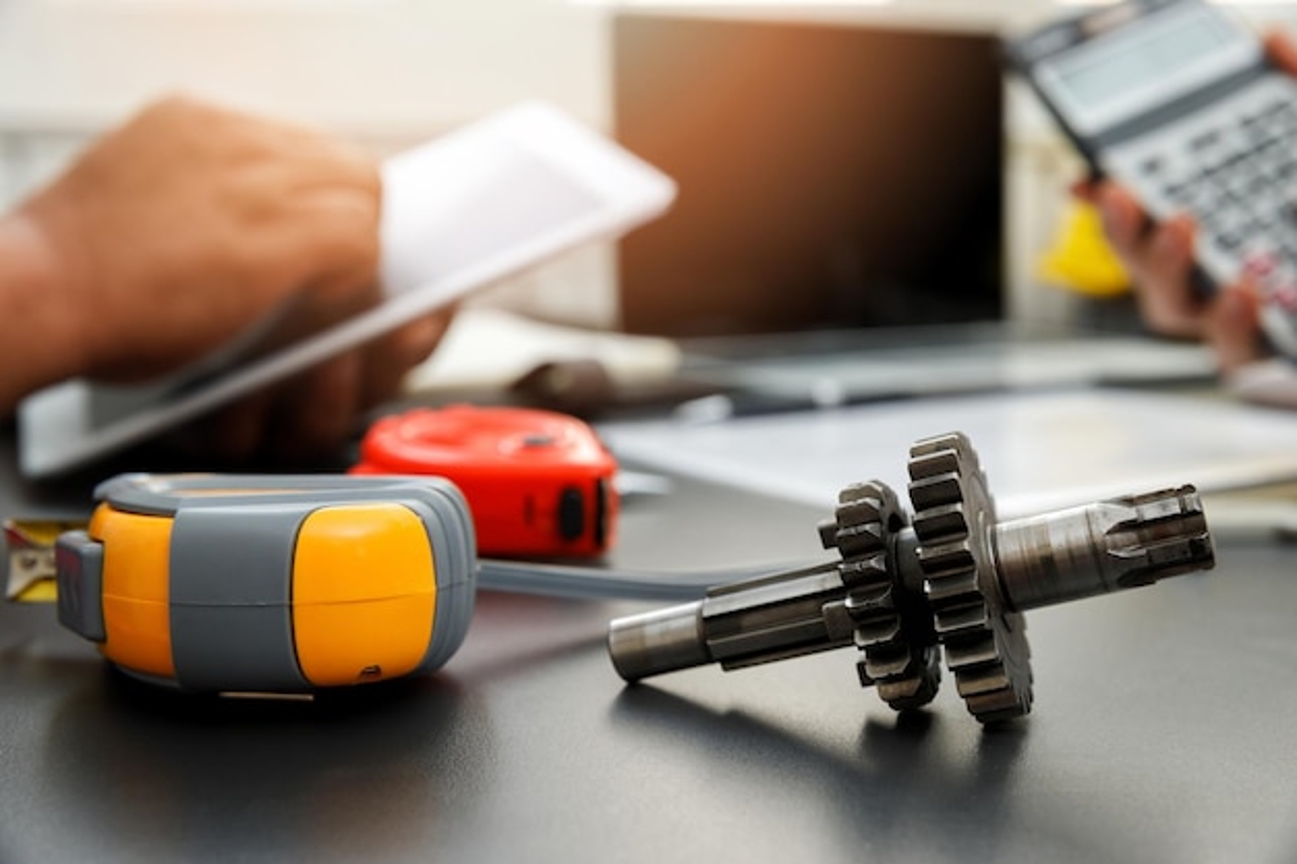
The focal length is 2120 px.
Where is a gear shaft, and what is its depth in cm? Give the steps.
Pixel: (929, 587)
Endpoints: (610, 649), (1206, 529)
Size in the image = √((1206 − 610)² + (649 − 529)²) = 608 px
True size ≈ 10.9 cm
Distance from the camera = focal length × true size ÷ size in the image = 2120 × 10.9 ÷ 608 = 38.0 cm
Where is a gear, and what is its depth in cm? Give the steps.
Pixel: (968, 579)
Endpoints: (933, 438), (1001, 717)
Size in the image = √((1001 − 933)² + (717 − 438)²) = 287 px
True size ≈ 5.1 cm
Distance from the camera = focal length × true size ÷ size in the image = 2120 × 5.1 ÷ 287 = 37.7 cm
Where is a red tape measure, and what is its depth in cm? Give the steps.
Pixel: (508, 475)
Endpoints: (373, 425), (616, 514)
Size in the image = √((616 − 373)² + (514 − 425)²) = 259 px
True size ≈ 6.4 cm
Distance from the camera = focal length × true size ÷ size in the image = 2120 × 6.4 ÷ 259 = 52.4 cm
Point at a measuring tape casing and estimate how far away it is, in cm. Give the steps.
Pixel: (272, 579)
Endpoints: (61, 579), (475, 579)
Size in the image = 475 − 61 = 414 px
True size ≈ 7.8 cm
Distance from the camera = focal length × true size ÷ size in the image = 2120 × 7.8 ÷ 414 = 39.9 cm
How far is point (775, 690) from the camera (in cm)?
41.3
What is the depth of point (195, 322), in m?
0.63
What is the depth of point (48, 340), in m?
0.61
